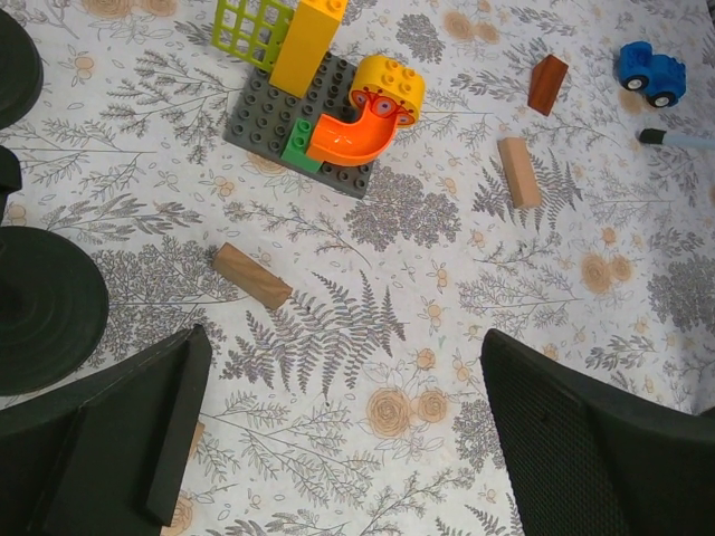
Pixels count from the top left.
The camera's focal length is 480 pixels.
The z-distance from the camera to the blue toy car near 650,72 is 60.5 centimeters.
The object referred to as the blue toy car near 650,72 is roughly 9.7 centimeters long.
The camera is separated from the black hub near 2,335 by 29.2 centimeters.
